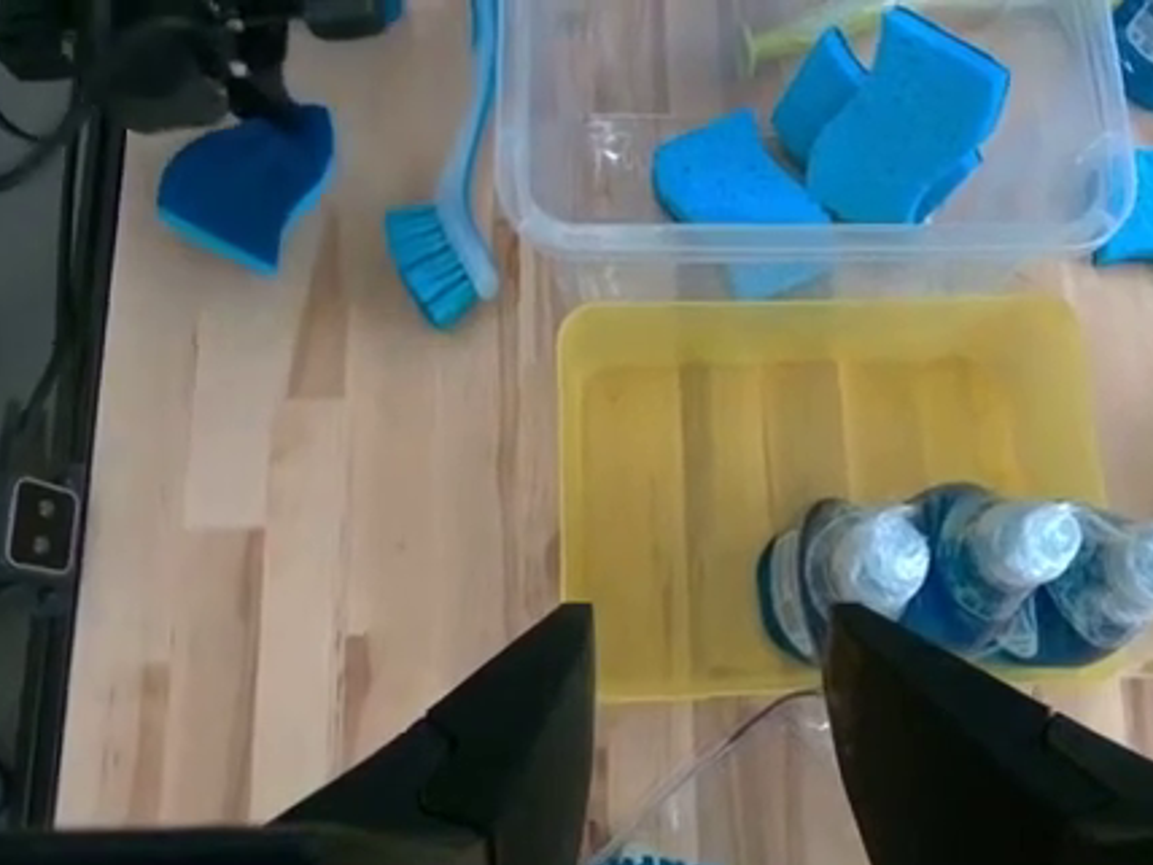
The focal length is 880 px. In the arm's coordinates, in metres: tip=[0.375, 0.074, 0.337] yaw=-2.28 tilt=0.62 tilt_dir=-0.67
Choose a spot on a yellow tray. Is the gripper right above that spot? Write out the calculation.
Yellow tray: at (750, 408)
Going straight down, the gripper lands at: (679, 698)
Offset right in the picture ≈ 0.039 m
Offset up in the picture ≈ 0.154 m
Picture right, in the arm's axes = (cos(yaw), sin(yaw)) = (cos(-2.28), sin(-2.28)) = (-0.651, -0.759)
Picture up, in the arm's axes = (-sin(yaw), cos(yaw)) = (0.759, -0.651)
Move = offset right × picture right + offset up × picture up = 0.039 × (-0.651, -0.759) + 0.154 × (0.759, -0.651) = (0.091, -0.130) m
Target = tip + move = (0.375, 0.074) + (0.091, -0.130) = (0.466, -0.056) m
Distance to move = √(0.091² + (-0.130)²) = 0.159 m
Lined up (within 0.02 m)? 0.159 ≥ 0.02, so no
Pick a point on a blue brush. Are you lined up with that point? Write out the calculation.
Blue brush: at (440, 251)
Going straight down, the gripper lands at: (679, 698)
Offset right in the picture ≈ -0.124 m
Offset up in the picture ≈ 0.228 m
Picture right, in the arm's axes = (cos(yaw), sin(yaw)) = (cos(-2.28), sin(-2.28)) = (-0.651, -0.759)
Picture up, in the arm's axes = (-sin(yaw), cos(yaw)) = (0.759, -0.651)
Move = offset right × picture right + offset up × picture up = -0.124 × (-0.651, -0.759) + 0.228 × (0.759, -0.651) = (0.254, -0.054) m
Target = tip + move = (0.375, 0.074) + (0.254, -0.054) = (0.629, 0.020) m
Distance to move = √(0.254² + (-0.054)²) = 0.260 m
Lined up (within 0.02 m)? 0.260 ≥ 0.02, so no
